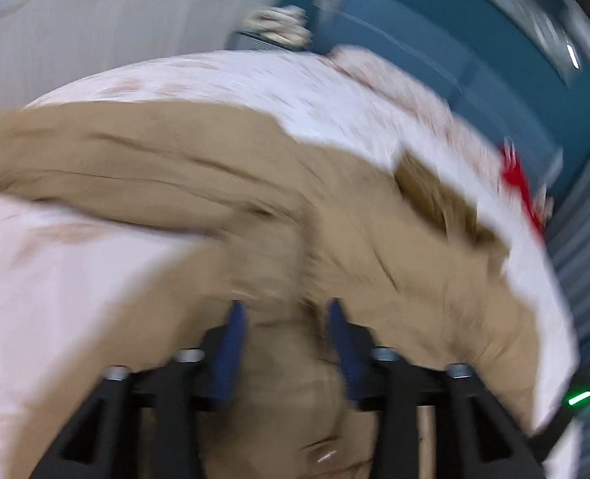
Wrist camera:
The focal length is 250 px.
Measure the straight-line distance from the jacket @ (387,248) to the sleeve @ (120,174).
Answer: About 23.4 cm, straight-line.
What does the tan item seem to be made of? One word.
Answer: Fabric
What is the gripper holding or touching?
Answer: It doesn't appear to be holding anything; its open fingers are over the tan jacket.
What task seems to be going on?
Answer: Folding a jacket
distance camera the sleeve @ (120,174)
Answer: 15.6 cm, roughly.
